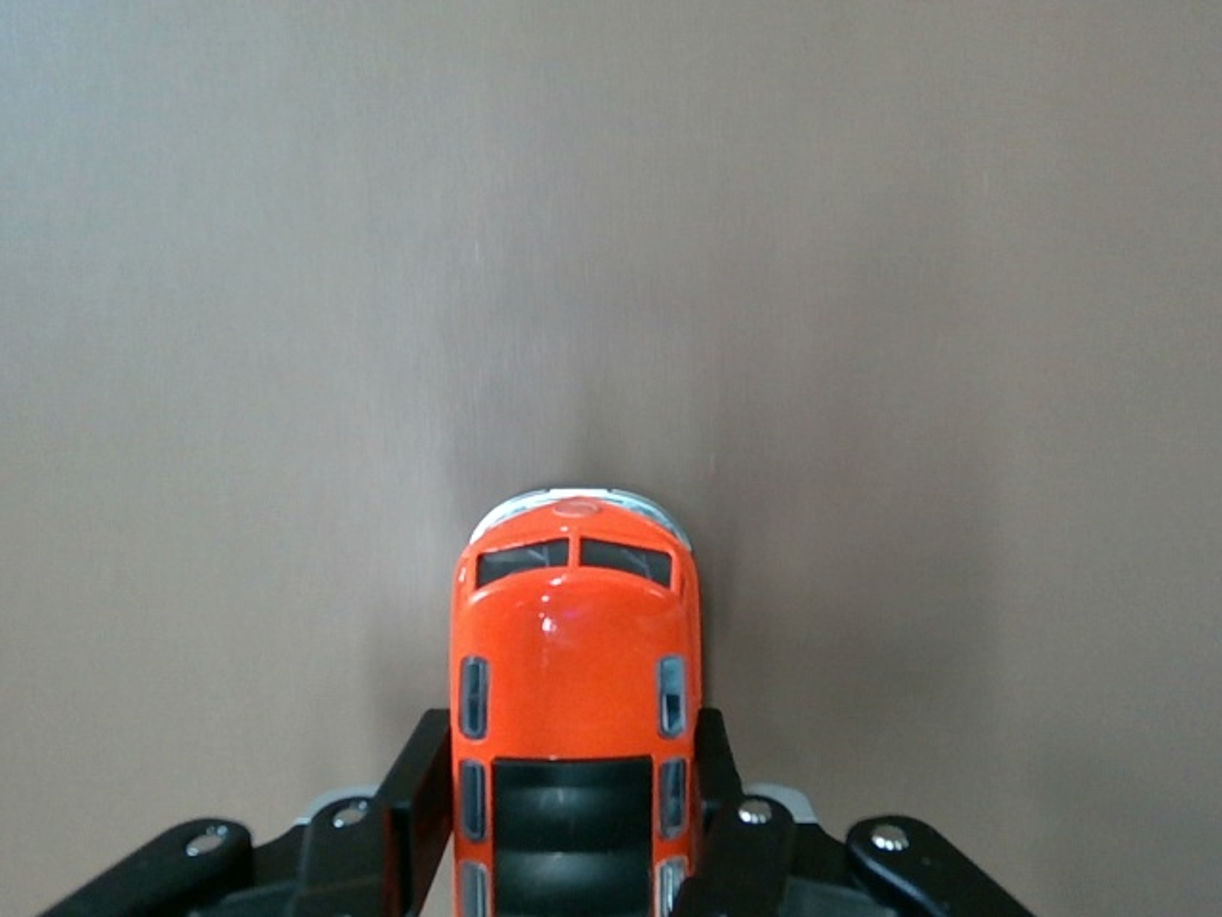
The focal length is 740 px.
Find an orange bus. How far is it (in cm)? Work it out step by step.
Position in the image: (575, 625)
Edge pixels: (451, 703), (699, 703)
Apparent size = 699 - 451 = 248 px
Actual size: about 4.6 cm
Depth = focal length * actual size / apparent size = 740 * 4.6 / 248 = 13.7 cm
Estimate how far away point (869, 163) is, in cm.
16.9
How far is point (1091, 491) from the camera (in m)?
0.171
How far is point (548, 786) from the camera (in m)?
0.128
